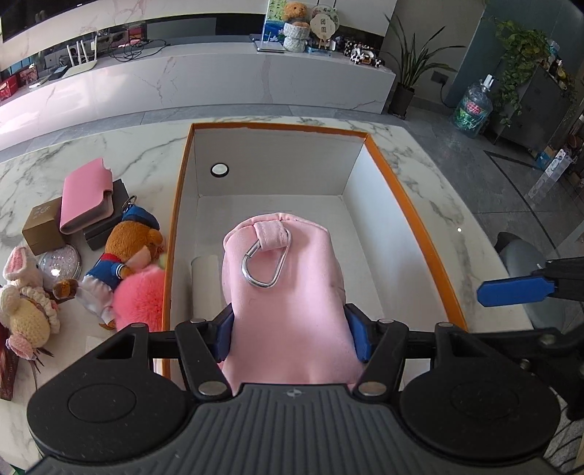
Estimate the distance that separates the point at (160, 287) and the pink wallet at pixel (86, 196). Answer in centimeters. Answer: 16.9 cm
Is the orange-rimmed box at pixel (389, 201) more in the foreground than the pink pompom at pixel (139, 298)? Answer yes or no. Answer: No
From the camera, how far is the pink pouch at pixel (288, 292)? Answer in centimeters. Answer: 13.3 cm
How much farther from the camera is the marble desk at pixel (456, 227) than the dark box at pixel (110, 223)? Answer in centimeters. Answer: 15.1 cm
